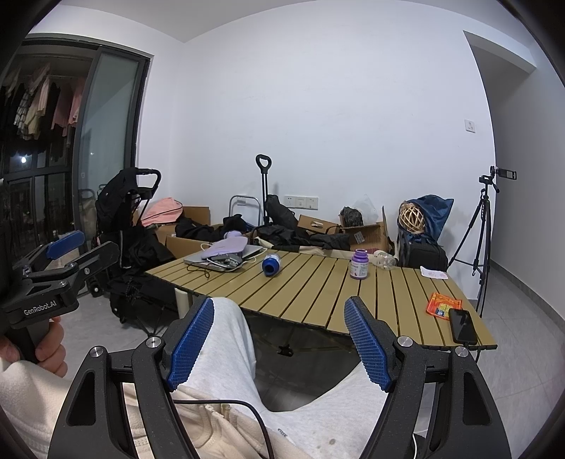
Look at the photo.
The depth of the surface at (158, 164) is 183 centimeters.
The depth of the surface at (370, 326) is 9 centimeters.
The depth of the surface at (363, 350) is 9 centimeters.
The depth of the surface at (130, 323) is 106 centimeters.
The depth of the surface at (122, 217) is 108 centimeters.
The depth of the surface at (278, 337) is 64 centimeters.
